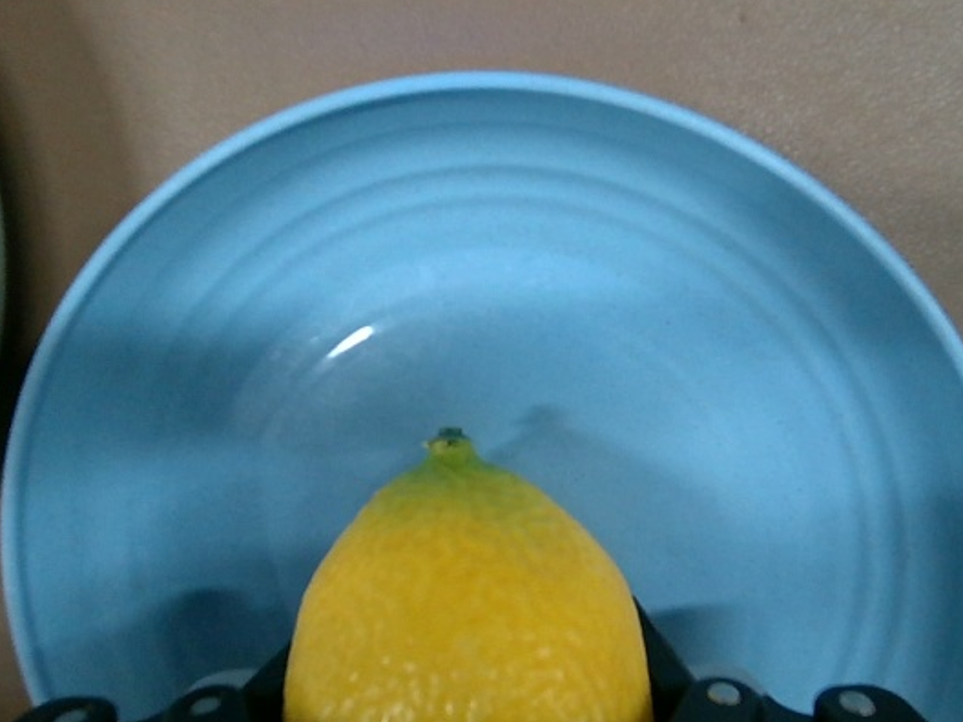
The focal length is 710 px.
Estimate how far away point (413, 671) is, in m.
0.09
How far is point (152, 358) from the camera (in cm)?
14.7
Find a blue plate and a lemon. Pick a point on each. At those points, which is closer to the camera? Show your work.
Blue plate: pixel (562, 268), depth: about 14.7 cm
Lemon: pixel (469, 657), depth: about 9.5 cm
Depths: 9.5 < 14.7
Answer: lemon
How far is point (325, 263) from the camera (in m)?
0.15
